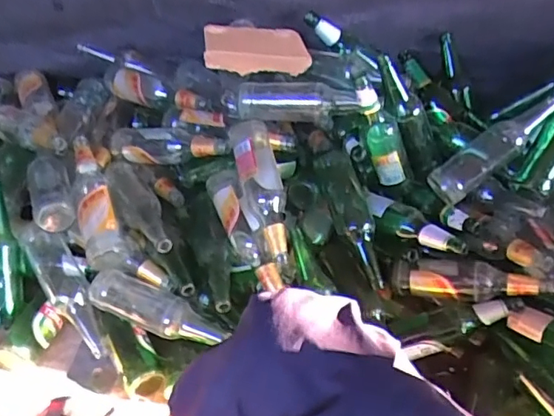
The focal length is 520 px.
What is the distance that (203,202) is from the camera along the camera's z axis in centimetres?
101.0

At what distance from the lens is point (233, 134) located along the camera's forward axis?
928 millimetres

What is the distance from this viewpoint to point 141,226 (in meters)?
0.889

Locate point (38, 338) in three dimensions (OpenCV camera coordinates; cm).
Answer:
(-39.6, 21.7, 85.8)

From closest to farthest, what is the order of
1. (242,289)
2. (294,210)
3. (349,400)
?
(349,400) < (242,289) < (294,210)

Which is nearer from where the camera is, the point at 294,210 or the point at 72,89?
the point at 294,210

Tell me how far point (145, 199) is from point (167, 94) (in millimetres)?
241

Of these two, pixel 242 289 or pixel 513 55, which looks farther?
pixel 513 55

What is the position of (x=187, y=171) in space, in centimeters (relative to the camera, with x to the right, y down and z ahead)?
(-17.0, -6.9, 98.1)

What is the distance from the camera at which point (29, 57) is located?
119.1 centimetres

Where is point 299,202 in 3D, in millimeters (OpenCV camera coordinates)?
(43, -10, 974)

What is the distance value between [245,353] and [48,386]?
21.79 inches

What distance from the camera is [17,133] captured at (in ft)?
3.230

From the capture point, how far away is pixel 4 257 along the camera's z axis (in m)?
0.909

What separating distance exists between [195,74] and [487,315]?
28.55 inches

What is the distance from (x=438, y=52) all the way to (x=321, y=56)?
0.248 m

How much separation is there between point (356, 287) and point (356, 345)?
58.0 centimetres

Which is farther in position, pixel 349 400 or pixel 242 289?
pixel 242 289

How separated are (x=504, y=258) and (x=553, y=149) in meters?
0.203

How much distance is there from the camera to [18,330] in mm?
852

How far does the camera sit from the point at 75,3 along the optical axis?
1056 mm

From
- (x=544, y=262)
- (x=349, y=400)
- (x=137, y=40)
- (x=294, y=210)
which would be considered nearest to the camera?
(x=349, y=400)

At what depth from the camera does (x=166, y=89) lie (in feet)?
3.492
